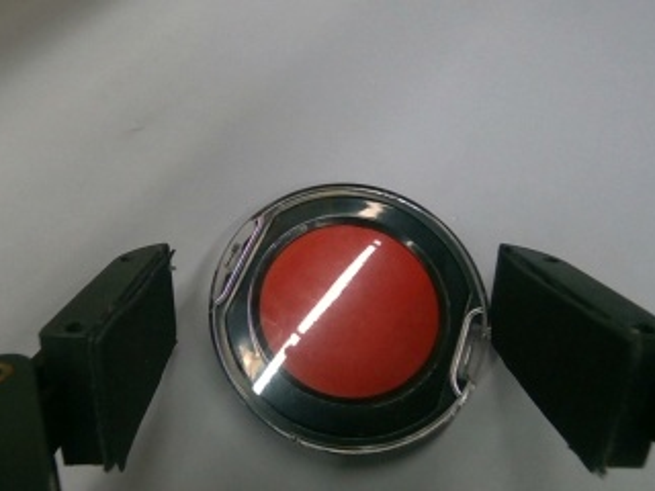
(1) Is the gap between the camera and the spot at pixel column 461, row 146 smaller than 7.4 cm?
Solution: no
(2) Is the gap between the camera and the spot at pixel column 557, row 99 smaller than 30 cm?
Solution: yes
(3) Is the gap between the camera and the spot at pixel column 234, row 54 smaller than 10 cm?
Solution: no
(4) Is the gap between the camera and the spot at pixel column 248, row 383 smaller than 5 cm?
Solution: no
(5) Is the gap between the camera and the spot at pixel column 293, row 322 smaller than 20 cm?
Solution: yes
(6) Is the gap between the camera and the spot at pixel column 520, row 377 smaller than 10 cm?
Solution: yes
